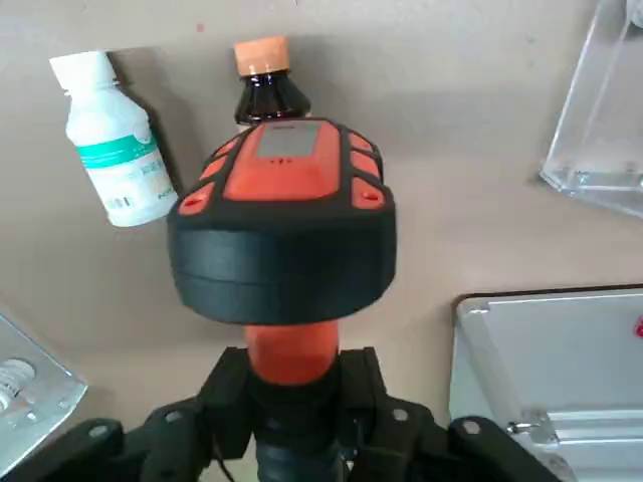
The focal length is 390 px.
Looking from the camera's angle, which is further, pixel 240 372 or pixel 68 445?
pixel 240 372

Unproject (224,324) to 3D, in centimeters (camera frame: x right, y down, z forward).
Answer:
(-8.9, 7.1, 34.4)

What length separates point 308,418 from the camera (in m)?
0.114

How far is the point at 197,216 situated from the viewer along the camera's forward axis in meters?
0.086

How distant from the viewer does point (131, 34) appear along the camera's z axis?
0.227m

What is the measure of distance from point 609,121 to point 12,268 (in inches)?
17.97

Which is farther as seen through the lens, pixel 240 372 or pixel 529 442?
pixel 529 442

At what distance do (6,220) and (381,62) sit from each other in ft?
0.987

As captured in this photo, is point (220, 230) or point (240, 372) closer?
point (220, 230)

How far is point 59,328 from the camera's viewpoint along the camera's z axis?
1.165 ft

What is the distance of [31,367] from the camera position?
1.246 ft

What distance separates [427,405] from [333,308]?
0.351 m

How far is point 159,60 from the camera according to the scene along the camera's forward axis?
0.234 metres

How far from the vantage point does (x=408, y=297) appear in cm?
31.9

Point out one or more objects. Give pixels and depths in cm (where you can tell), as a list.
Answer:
- brown bottle (269, 96): 21.1 cm
- scanner (281, 216)

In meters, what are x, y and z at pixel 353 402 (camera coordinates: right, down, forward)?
(0.008, 0.045, 0.111)

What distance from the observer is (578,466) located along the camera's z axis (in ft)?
0.637

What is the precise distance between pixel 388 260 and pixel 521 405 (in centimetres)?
19.1
